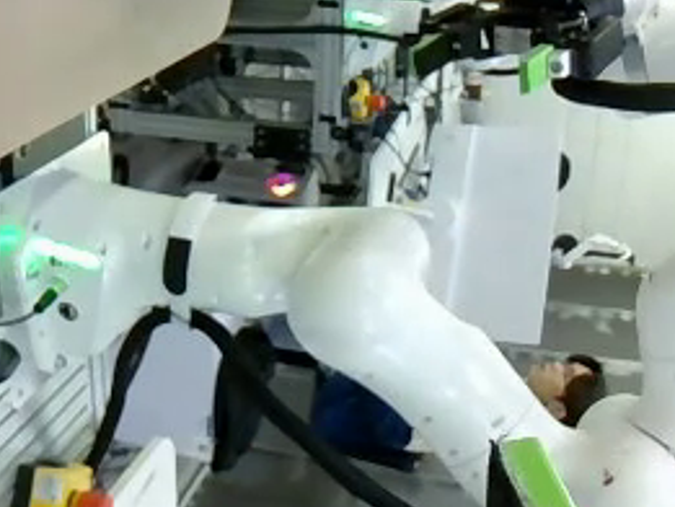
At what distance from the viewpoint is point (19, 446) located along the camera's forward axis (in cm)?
107.5

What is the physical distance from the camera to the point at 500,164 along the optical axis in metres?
2.108

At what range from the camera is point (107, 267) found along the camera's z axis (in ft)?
3.059

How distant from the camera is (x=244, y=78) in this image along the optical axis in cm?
226.0

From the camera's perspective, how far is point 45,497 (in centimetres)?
104.7
